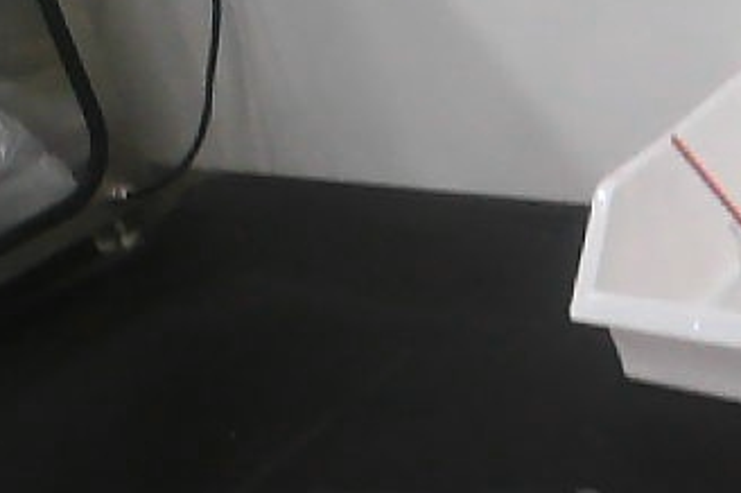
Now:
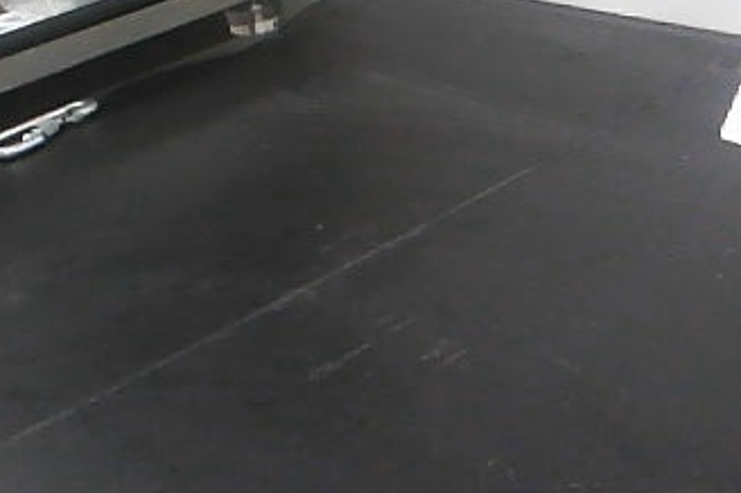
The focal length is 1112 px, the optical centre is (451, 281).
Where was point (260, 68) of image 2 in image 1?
[133, 283]
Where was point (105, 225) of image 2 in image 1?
[24, 463]
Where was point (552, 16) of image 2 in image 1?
[395, 202]
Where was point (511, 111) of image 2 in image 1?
[380, 299]
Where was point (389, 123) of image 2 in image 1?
[271, 323]
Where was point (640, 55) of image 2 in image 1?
[480, 231]
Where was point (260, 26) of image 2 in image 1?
[126, 239]
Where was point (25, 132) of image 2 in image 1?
out of view
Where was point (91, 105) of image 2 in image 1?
out of view
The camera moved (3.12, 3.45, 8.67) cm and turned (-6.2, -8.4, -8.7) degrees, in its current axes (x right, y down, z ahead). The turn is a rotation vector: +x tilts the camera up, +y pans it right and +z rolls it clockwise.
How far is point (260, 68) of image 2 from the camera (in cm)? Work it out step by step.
Same point in image 1: (133, 283)
Lens distortion: small
Without the rotation = (133, 283) rotated by (6.2, 8.4, 8.7) degrees = (314, 129)
Disparity in y = 129 − 68 = 61 px
Pixels from centre = 129 − 281 = -152 px
Depth = (focal length × move down − pixels from centre × move ahead) ÷ disparity = (1112 × 3.45 − (-152) × 8.67) ÷ 61 = (3836.4 − (-1317.84)) ÷ 61 = 5154.24 ÷ 61 = 84.5 cm
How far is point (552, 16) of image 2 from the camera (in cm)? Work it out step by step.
Same point in image 1: (395, 202)
Lens distortion: small
Without the rotation = (395, 202) rotated by (6.2, 8.4, 8.7) degrees = (580, 84)
Disparity in y = 84 − 16 = 68 px
Pixels from centre = 84 − 281 = -197 px
Depth = (focal length × move down − pixels from centre × move ahead) ÷ disparity = (1112 × 3.45 − (-197) × 8.67) ÷ 68 = (3836.4 − (-1707.99)) ÷ 68 = 5544.39 ÷ 68 = 81.5 cm
